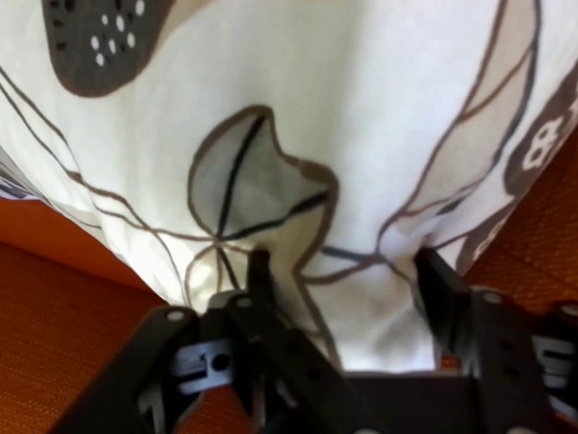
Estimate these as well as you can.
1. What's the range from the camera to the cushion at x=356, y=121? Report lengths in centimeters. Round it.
12 cm.
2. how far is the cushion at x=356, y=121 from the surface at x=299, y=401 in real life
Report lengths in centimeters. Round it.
7 cm.
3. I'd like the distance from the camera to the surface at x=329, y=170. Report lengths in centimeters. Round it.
13 cm.
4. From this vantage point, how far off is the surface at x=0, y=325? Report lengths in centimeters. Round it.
30 cm.
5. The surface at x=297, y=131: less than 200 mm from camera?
Yes.
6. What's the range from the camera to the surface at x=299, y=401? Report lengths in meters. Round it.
0.08 m.
